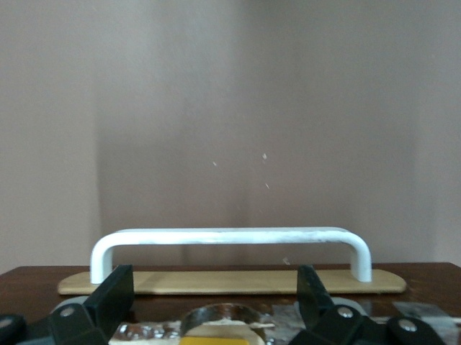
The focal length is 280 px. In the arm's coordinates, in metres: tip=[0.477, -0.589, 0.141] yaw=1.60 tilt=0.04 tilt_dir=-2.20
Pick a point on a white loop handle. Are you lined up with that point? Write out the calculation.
White loop handle: at (220, 235)
Going straight down, the gripper lands at: (217, 271)
Gap right in the picture: about 0.002 m
Gap up in the picture: about 0.024 m
Picture right, in the arm's axes = (cos(yaw), sin(yaw)) = (cos(1.60), sin(1.60)) = (-0.029, 1.000)
Picture up, in the arm's axes = (-sin(yaw), cos(yaw)) = (-1.000, -0.029)
Move = gap right * picture right + gap up * picture up = 0.002 * (-0.029, 1.000) + 0.024 * (-1.000, -0.029) = (-0.024, 0.001) m
Target = tip + move = (0.477, -0.589) + (-0.024, 0.001) = (0.453, -0.588) m
Length of the move = sqrt((-0.024)^2 + 0.001^2) = 0.024 m
Lined up (within 0.02 m)? 0.024 >= 0.02, so no
